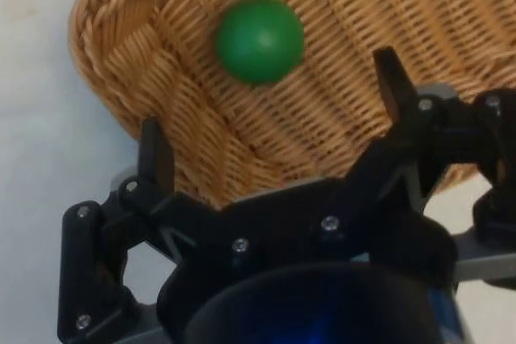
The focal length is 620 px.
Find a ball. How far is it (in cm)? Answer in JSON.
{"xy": [260, 40], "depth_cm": 30.6}
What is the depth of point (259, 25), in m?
0.305
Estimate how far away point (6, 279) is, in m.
0.445
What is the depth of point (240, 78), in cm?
32.8
